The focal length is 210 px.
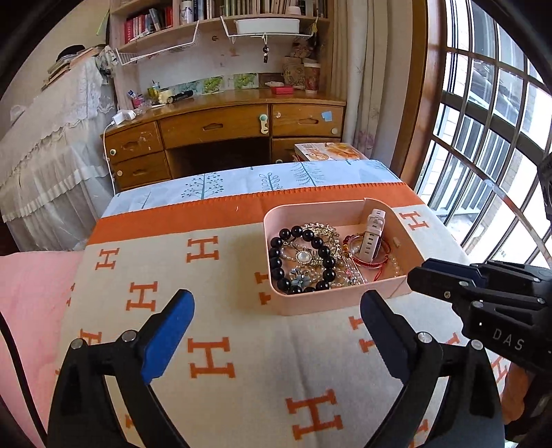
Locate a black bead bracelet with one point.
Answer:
[276, 262]

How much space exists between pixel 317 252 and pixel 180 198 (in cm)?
26.8

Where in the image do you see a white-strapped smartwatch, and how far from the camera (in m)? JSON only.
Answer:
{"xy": [371, 234], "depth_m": 0.216}

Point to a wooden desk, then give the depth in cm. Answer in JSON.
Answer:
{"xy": [224, 128], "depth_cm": 81.5}

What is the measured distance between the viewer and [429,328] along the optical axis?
0.601ft

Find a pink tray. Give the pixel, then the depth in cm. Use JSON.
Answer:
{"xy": [345, 303], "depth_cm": 20.6}

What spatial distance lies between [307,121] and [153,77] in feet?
3.474

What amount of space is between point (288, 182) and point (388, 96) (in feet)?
2.377

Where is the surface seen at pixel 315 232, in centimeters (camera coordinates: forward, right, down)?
(28.2, 5.5, -0.2)

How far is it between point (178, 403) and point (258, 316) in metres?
0.130

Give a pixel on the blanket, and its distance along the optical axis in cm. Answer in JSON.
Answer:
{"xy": [207, 362], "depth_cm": 17.4}

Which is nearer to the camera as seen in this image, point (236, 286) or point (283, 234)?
point (236, 286)

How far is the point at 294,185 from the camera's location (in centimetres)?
38.5

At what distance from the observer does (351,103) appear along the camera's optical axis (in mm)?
766

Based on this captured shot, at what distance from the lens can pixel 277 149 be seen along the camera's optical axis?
91.8 centimetres

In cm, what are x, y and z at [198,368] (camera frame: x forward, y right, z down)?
(16.8, -7.5, 13.3)

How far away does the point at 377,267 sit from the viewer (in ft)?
0.771

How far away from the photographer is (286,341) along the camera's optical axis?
19.2 centimetres

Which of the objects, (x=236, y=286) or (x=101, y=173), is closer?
(x=236, y=286)

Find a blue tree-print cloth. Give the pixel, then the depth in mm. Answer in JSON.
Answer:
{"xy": [259, 179], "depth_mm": 402}

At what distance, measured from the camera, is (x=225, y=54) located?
0.928 m

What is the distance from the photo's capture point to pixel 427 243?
27.5cm
